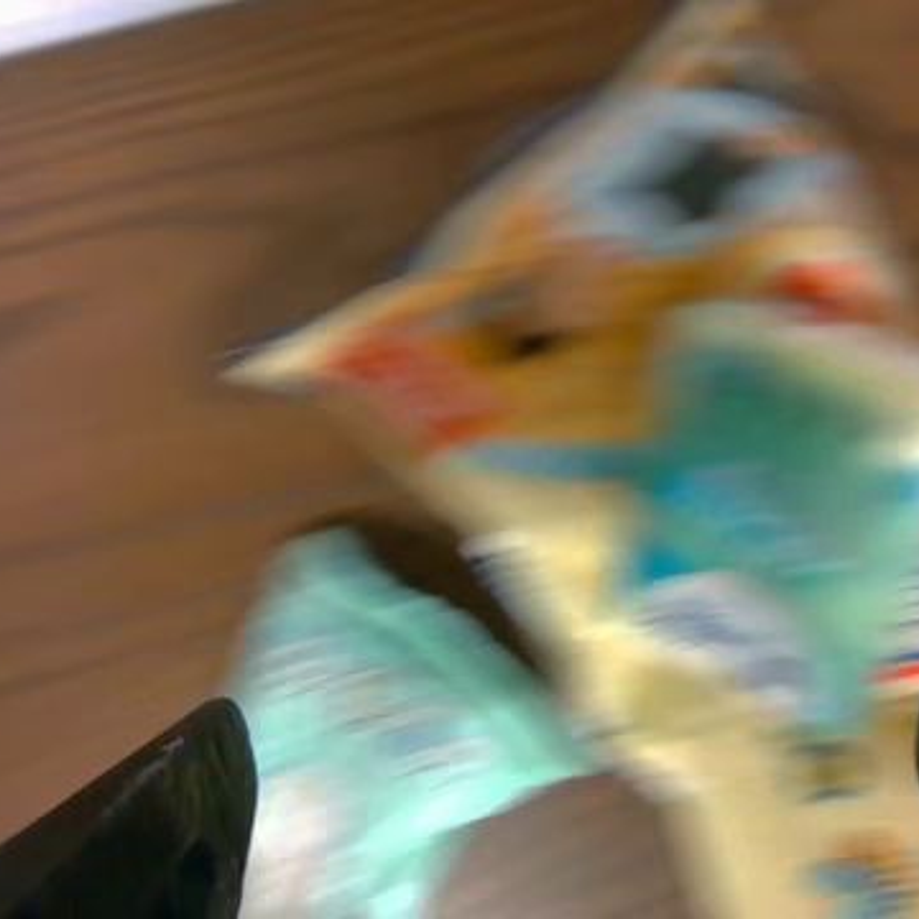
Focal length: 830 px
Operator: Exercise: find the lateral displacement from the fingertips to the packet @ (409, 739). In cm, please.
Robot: 3.5 cm to the left
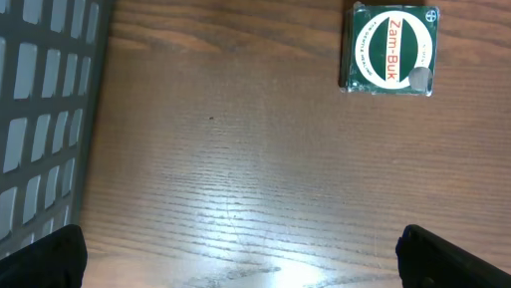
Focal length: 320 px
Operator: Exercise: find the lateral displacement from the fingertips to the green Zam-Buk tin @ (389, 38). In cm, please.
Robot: 11.0 cm to the right
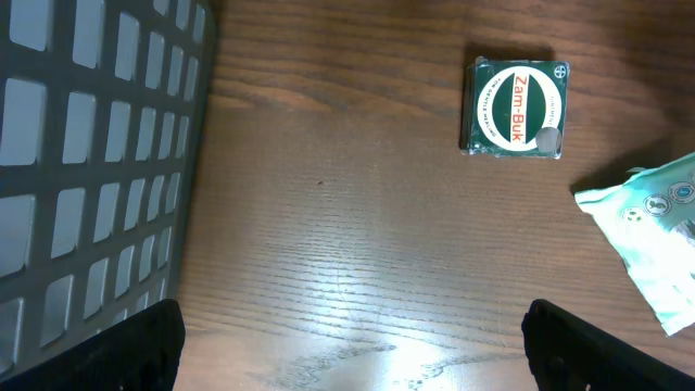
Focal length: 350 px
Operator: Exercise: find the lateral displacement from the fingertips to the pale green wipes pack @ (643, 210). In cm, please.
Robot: 18.9 cm to the right
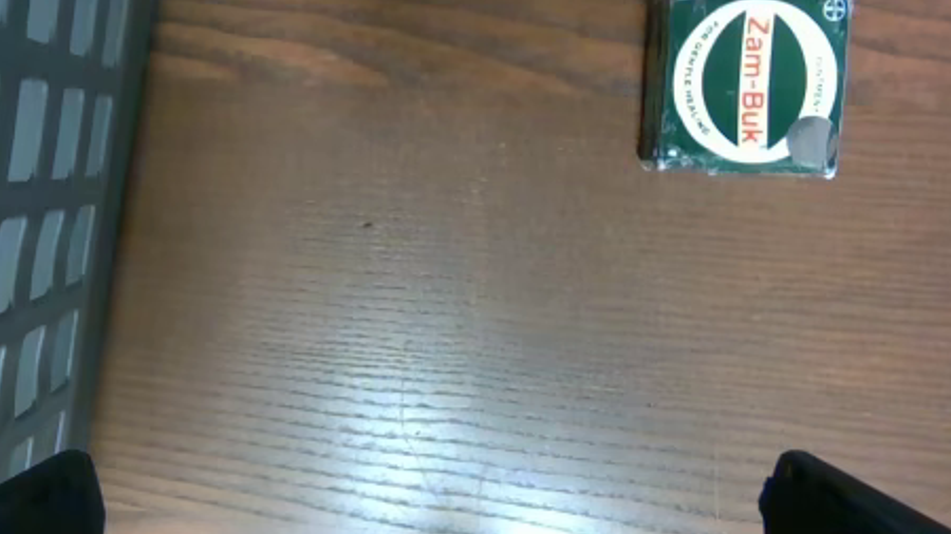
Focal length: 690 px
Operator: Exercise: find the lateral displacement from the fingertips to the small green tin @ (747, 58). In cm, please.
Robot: 11.0 cm to the right
